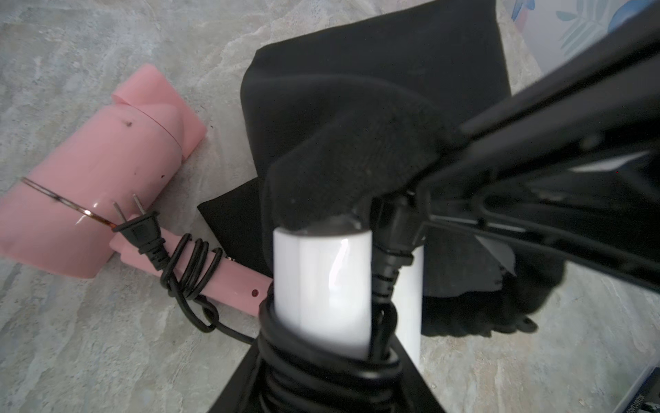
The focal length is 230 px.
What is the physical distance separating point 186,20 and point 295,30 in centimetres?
13.8

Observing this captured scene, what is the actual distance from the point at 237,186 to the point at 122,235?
103 mm

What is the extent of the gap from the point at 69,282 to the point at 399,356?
0.261m

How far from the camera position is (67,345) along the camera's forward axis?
7.05 inches

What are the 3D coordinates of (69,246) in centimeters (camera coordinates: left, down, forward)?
(16.8, 2.2, 15.1)

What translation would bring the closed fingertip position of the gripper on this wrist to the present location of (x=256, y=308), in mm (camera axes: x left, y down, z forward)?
(57, 26, 98)

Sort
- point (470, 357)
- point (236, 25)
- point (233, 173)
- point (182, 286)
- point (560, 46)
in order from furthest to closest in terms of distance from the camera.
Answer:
1. point (560, 46)
2. point (236, 25)
3. point (470, 357)
4. point (233, 173)
5. point (182, 286)

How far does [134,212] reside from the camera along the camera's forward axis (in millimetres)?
179

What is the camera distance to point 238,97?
0.275 metres

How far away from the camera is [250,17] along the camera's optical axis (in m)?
0.312

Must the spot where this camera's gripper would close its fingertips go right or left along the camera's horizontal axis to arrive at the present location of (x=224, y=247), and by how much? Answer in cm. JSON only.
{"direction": "left", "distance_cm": 9.7}

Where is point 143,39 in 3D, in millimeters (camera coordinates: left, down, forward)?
(206, -182, 262)

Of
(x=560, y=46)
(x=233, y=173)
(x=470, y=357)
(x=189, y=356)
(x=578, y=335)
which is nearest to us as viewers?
(x=189, y=356)

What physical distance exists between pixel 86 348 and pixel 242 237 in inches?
5.51

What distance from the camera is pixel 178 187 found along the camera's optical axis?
23.0 centimetres

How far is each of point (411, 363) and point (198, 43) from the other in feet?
1.186

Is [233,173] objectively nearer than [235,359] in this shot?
No

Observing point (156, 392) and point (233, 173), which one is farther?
point (233, 173)

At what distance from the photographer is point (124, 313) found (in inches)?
7.62

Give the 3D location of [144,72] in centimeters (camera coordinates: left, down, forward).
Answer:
(15.0, -10.8, 19.2)

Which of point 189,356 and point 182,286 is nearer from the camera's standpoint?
point 182,286

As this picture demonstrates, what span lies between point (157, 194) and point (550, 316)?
0.502 meters

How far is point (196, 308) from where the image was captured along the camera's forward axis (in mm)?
208

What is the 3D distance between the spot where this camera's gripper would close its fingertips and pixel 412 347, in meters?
0.036

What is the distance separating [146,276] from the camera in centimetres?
20.5

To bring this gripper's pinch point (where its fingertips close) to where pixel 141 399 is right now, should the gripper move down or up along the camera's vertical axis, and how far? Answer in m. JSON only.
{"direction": "down", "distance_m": 0.090}

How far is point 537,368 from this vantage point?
29.5cm
